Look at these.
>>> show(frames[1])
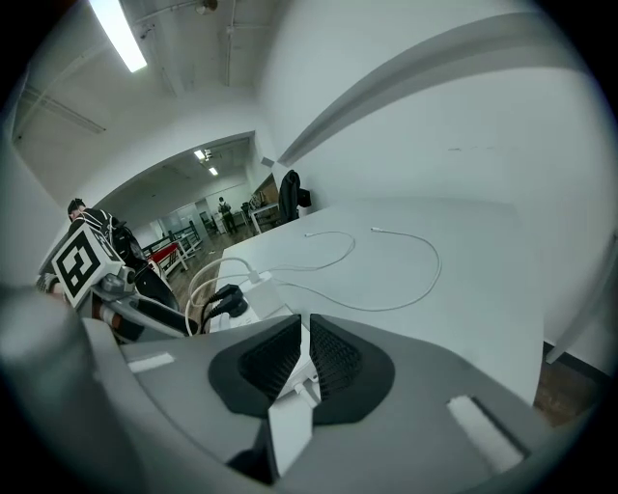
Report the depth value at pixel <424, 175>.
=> 0.68 meters
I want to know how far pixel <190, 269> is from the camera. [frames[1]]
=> 3.17 meters
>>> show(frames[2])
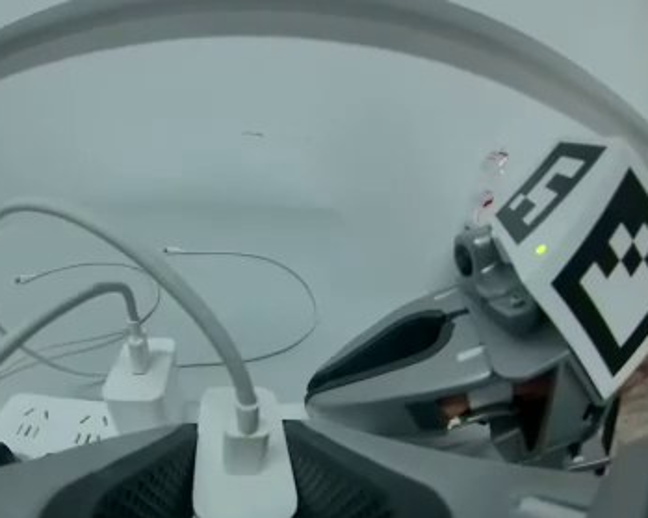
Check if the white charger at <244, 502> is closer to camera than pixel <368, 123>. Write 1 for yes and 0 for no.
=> 1
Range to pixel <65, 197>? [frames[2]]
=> 0.87 meters
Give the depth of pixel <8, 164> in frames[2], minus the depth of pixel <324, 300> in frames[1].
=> 0.51 meters
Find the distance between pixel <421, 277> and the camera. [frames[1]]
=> 0.21 meters
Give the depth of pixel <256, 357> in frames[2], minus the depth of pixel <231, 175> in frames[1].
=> -4.87 meters
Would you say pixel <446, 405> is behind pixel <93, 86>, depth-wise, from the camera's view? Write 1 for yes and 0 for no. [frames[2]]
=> 0
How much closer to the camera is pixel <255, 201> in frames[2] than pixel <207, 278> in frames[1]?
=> 1.37 meters
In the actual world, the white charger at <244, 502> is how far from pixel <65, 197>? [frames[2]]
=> 1.39 meters
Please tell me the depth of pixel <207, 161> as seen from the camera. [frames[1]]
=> 3.84 meters
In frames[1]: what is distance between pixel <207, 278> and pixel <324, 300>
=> 3.01 meters
